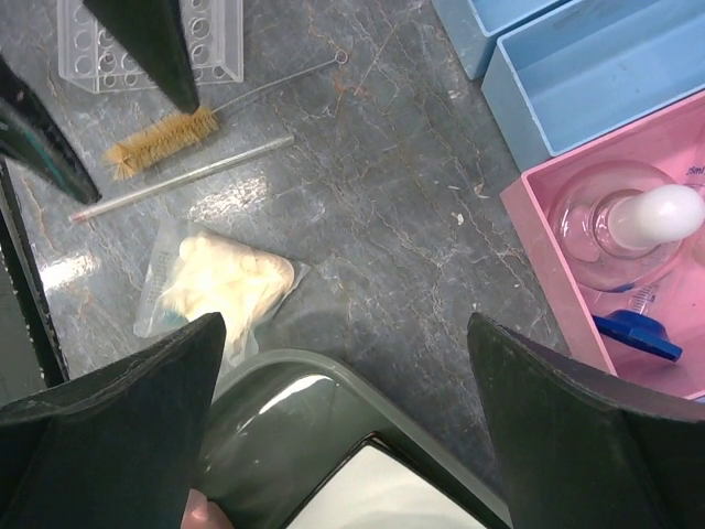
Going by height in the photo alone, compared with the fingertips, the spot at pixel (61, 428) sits lower.
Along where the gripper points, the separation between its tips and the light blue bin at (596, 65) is 21 cm.
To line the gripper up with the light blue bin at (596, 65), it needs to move 17 cm right.
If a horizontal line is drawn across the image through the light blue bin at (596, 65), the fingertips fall below it.
